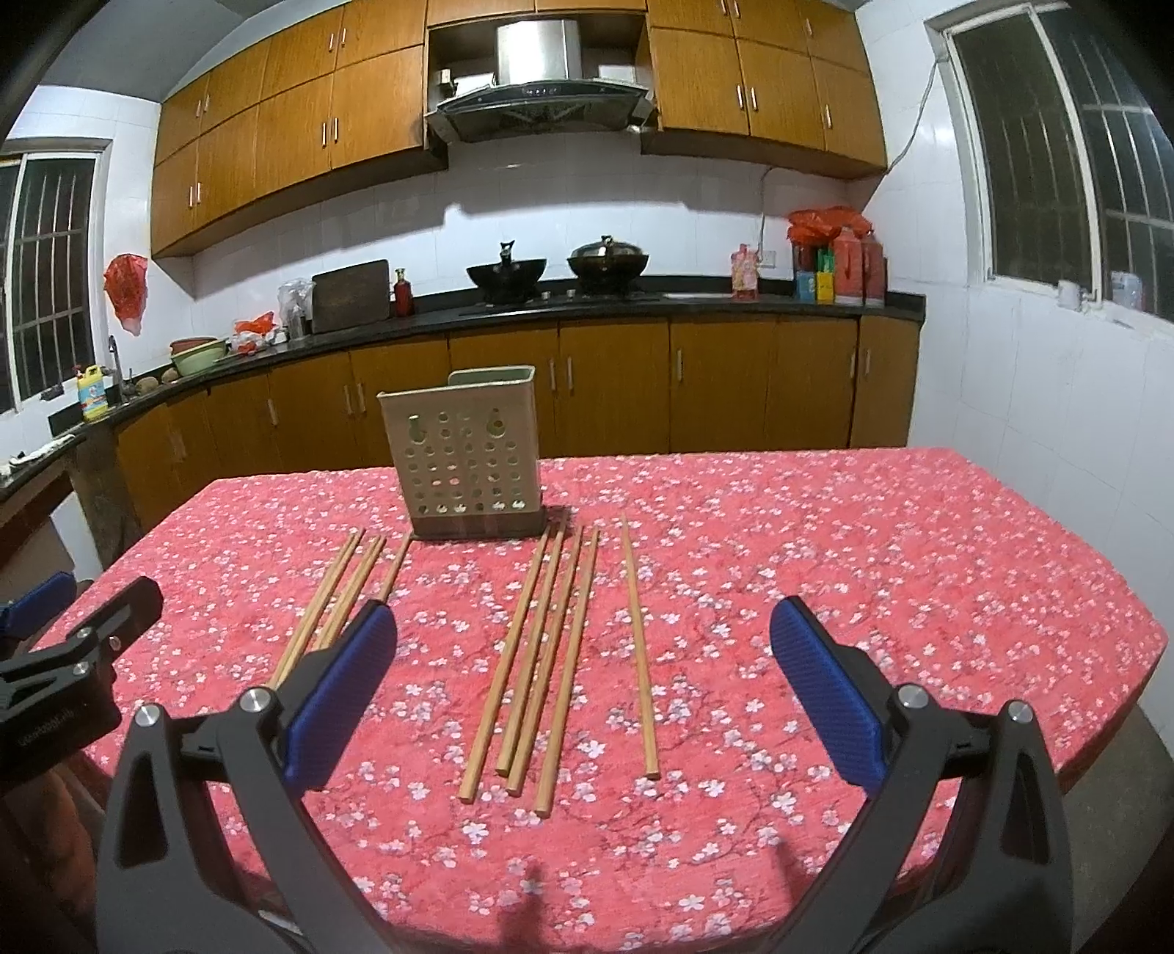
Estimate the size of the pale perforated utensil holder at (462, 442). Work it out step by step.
Actual span ~ 15.8 cm
Edges: (455, 371), (467, 538)
Apparent span = sqrt((467 - 455)**2 + (538 - 371)**2) = 167 px
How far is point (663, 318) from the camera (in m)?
1.465
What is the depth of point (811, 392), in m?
1.596
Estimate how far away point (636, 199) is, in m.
1.770
